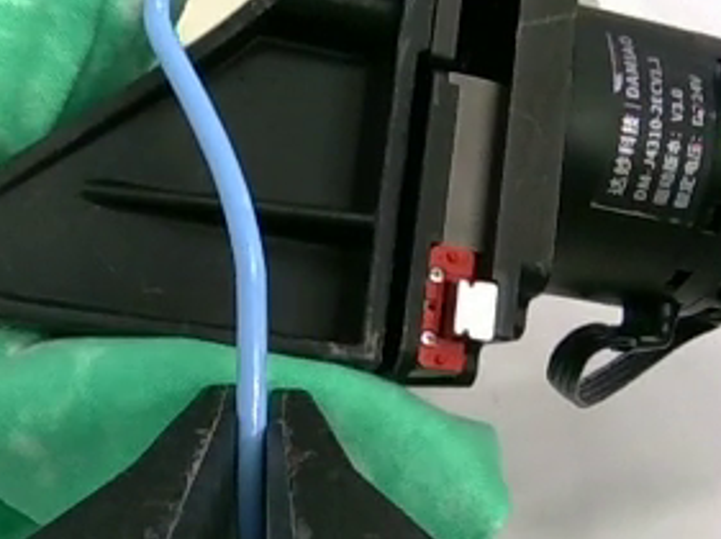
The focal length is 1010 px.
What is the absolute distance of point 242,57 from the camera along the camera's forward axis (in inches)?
6.60

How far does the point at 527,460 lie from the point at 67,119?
23.9 centimetres

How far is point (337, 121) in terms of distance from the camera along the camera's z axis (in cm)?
17.0

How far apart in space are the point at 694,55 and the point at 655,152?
2.2cm

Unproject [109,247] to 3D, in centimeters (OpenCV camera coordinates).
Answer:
(-4.1, -0.3, 16.0)

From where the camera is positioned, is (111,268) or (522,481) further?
(522,481)

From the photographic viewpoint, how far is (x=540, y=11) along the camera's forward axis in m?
0.161

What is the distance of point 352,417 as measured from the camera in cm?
14.5

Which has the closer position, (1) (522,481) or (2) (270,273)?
(2) (270,273)

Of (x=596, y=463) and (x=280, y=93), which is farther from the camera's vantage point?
(x=596, y=463)

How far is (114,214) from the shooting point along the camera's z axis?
0.527ft

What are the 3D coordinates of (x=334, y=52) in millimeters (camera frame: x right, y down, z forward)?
(-5, -37, 171)

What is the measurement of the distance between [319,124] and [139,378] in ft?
0.173

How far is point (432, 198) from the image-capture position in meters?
0.158

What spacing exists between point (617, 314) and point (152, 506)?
35.0cm

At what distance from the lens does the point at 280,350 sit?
155 mm

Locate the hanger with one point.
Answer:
(216, 147)

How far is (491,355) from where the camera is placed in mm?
378
